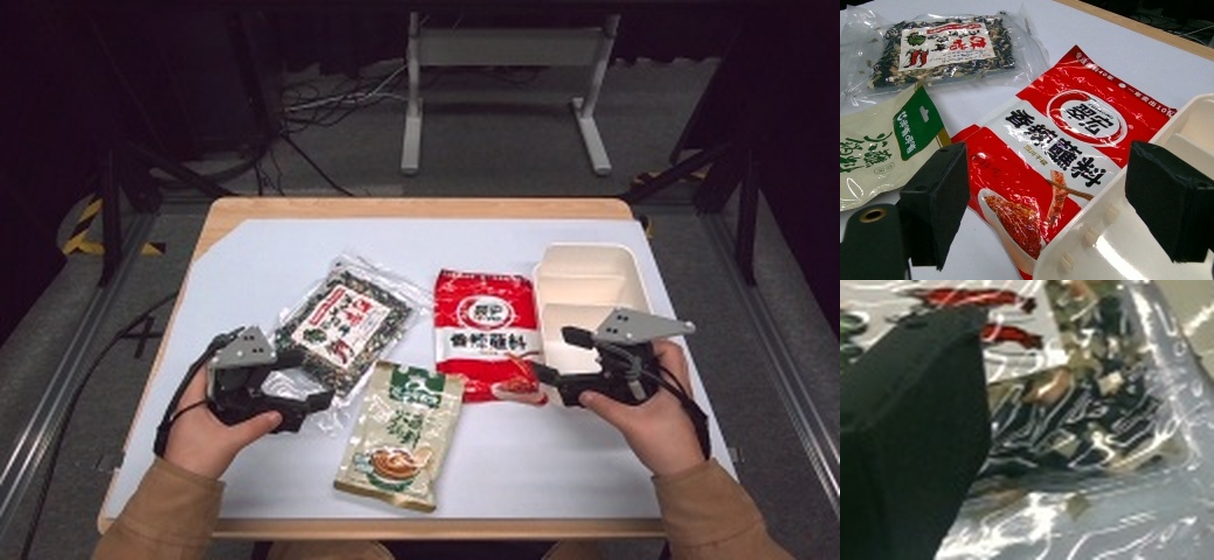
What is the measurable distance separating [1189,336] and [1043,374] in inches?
1.92

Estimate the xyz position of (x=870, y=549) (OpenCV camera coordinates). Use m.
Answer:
(-0.017, 0.015, 0.081)

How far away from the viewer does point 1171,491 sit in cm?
17.3

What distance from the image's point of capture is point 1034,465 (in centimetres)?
17.3

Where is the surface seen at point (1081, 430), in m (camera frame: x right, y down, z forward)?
(0.015, 0.003, 0.177)

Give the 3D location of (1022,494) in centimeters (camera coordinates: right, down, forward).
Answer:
(0.0, 1.9, 17.0)

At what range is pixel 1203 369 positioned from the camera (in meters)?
0.195

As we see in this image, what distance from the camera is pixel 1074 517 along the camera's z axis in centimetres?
16.8

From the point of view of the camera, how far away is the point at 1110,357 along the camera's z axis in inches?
7.44

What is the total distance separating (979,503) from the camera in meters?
0.169

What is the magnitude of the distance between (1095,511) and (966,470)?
75 millimetres

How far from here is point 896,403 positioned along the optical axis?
8.1 cm

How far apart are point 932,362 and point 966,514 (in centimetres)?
8.4

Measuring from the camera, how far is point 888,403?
0.081 metres

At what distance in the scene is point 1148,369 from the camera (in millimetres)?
189

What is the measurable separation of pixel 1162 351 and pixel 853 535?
13.3 centimetres
